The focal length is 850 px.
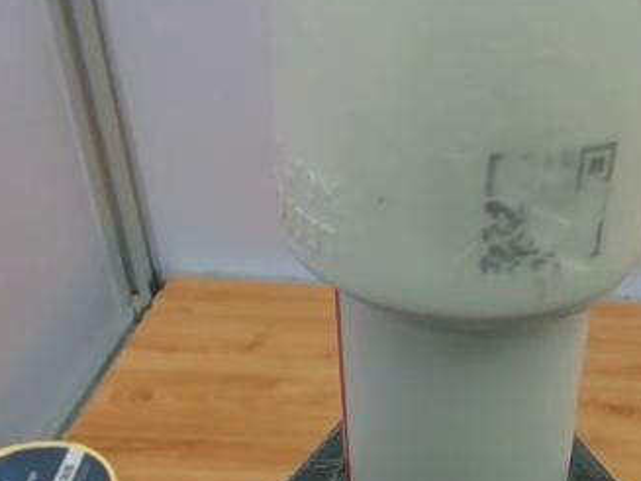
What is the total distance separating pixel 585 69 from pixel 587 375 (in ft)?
1.88

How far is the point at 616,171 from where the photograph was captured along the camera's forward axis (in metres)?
0.06

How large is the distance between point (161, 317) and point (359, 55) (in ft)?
2.15

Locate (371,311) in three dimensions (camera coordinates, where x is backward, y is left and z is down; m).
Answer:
(-0.072, -0.004, 0.006)

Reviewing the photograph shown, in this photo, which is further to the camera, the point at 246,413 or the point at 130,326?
the point at 130,326

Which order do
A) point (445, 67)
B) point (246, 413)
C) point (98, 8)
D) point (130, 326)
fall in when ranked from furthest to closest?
1. point (130, 326)
2. point (98, 8)
3. point (246, 413)
4. point (445, 67)

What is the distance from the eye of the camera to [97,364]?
0.68 metres

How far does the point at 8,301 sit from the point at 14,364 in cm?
4.4

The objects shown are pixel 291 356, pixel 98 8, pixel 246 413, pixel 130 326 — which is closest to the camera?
pixel 246 413

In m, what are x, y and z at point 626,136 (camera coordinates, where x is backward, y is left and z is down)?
(-0.060, -0.022, -0.008)

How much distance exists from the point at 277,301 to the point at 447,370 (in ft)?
2.09

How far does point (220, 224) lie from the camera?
75.3cm

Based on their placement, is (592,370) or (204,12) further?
(204,12)

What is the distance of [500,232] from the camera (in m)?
0.06

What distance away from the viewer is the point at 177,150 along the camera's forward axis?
728mm

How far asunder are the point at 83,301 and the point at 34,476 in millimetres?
235

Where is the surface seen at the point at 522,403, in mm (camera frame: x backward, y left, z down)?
(-75, -18, 15)

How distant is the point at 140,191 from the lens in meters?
0.75

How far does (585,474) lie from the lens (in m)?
0.11

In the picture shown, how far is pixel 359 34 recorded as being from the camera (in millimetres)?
60

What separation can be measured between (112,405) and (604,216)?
1.916 ft

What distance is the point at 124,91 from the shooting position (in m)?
0.71
